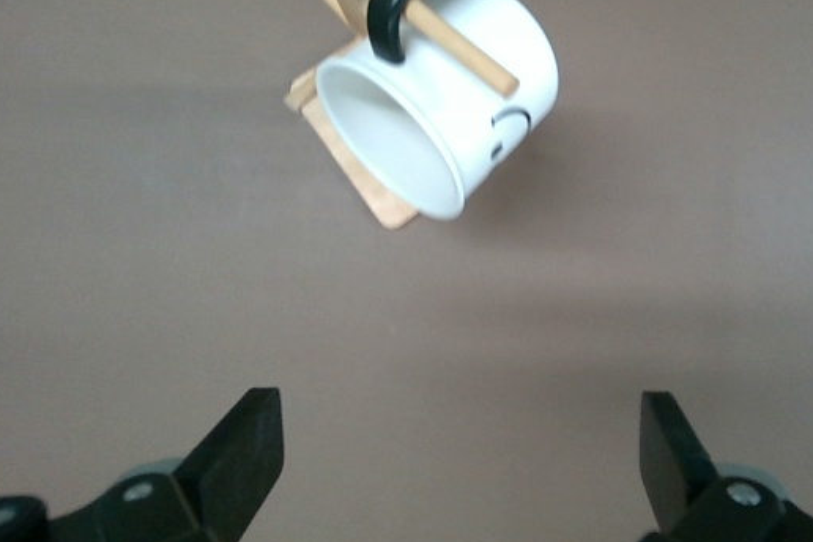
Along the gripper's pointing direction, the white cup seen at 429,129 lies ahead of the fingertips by 10.5 centimeters.
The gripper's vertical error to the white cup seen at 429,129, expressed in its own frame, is 8.0 centimeters up.
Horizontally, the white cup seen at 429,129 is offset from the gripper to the left.
